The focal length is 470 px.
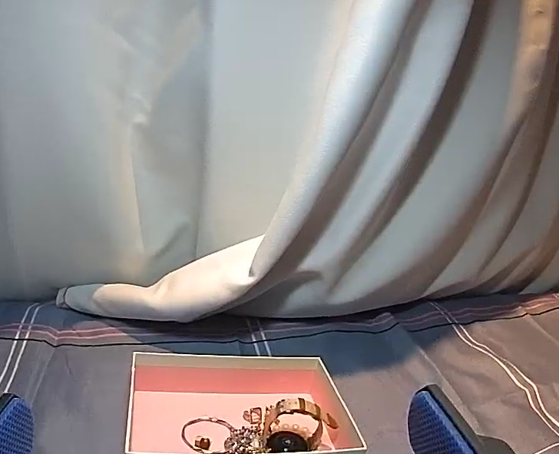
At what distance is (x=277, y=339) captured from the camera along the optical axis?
0.599 meters

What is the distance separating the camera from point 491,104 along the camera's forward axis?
1.797 ft

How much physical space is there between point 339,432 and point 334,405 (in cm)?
2.9

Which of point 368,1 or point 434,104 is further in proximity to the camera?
point 434,104

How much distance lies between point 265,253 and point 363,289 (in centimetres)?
17.2

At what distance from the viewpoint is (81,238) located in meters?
0.563

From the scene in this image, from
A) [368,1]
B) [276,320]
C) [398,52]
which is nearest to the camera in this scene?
[368,1]

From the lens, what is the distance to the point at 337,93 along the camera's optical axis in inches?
16.41

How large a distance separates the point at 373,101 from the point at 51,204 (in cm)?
38.1

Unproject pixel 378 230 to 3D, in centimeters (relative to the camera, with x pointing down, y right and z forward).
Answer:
(0.3, 12.2, 57.2)

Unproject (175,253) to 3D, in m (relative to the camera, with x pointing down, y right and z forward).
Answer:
(0.036, -0.143, 0.640)

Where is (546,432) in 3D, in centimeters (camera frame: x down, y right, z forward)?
(21.9, 30.5, 43.0)

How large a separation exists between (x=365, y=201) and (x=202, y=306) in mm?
215

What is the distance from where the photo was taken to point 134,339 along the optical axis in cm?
56.4

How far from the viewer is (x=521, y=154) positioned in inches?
23.82

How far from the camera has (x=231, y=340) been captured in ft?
1.925

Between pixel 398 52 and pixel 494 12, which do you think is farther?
pixel 494 12

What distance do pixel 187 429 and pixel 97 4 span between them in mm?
443

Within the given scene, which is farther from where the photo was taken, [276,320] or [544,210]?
[544,210]

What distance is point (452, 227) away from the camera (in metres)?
0.599

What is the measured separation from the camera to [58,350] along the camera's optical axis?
520 mm

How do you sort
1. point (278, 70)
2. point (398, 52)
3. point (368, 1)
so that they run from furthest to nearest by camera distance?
point (278, 70) → point (398, 52) → point (368, 1)
